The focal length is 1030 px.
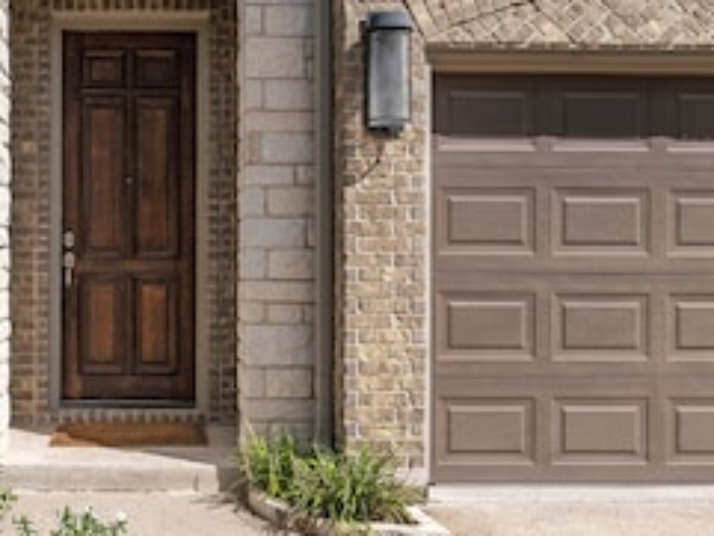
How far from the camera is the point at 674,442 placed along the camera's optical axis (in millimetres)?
6113

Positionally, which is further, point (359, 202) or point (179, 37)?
point (179, 37)

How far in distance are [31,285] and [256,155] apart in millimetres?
1898

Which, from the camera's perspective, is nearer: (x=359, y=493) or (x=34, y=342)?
(x=359, y=493)

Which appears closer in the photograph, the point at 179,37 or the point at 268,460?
the point at 268,460

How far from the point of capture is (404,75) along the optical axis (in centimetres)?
546

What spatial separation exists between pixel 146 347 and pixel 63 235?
3.09 feet

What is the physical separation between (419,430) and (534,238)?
49.5 inches

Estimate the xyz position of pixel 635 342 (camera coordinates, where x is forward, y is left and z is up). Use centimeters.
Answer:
(606, -149, -41)

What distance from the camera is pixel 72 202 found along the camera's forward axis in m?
6.72

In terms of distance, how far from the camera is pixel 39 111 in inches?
257

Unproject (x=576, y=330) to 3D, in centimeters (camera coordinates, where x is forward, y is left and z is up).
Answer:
(598, -116, -34)

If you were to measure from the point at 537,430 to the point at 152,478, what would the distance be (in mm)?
2137

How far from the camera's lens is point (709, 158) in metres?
6.15

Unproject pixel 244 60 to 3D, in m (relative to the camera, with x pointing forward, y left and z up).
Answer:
(5.73, 0.64, 1.15)

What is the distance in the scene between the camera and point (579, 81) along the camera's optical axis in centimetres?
604

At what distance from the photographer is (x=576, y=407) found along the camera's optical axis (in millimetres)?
5996

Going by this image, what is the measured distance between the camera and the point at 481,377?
5898mm

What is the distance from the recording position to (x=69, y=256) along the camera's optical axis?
22.0 feet

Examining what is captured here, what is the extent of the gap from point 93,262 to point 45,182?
63cm

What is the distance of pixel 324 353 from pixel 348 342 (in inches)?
10.7
